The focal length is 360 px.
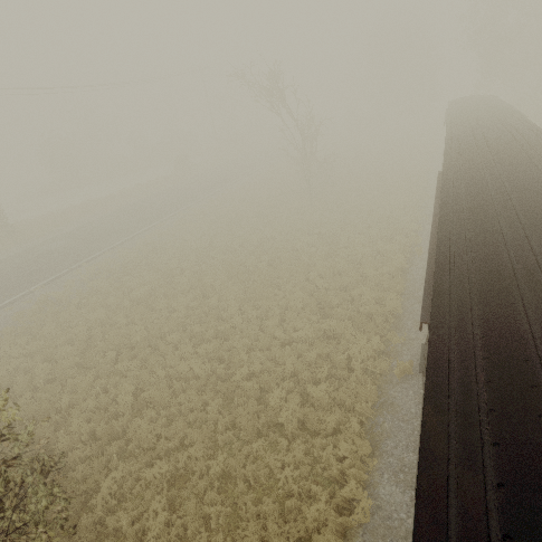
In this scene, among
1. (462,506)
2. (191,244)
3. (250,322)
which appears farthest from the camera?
(191,244)

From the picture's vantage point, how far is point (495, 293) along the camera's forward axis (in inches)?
176

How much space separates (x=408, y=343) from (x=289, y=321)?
4.51 metres

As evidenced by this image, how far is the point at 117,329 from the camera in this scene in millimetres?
15079

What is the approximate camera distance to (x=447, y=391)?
3.41 meters

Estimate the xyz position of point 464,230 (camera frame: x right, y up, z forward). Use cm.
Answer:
(348, 74, 631)

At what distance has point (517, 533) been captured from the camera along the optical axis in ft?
7.52

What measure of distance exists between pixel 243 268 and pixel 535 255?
14.3m

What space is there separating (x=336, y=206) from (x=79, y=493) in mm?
21417

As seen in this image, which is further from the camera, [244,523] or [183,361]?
[183,361]

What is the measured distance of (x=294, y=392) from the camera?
10508 mm

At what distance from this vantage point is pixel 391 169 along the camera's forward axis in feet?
106

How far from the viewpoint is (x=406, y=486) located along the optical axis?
298 inches

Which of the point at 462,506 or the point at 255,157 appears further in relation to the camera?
the point at 255,157

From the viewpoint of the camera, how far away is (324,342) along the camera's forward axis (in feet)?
39.6

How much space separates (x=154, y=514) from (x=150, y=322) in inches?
321

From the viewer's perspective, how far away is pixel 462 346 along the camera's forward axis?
3.85m

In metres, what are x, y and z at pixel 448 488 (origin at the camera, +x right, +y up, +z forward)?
(1.29, -1.57, 2.63)

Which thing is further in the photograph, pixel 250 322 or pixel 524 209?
pixel 250 322

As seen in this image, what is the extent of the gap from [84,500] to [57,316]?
9549mm

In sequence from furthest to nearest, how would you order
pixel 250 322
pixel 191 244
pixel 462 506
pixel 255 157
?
pixel 255 157, pixel 191 244, pixel 250 322, pixel 462 506
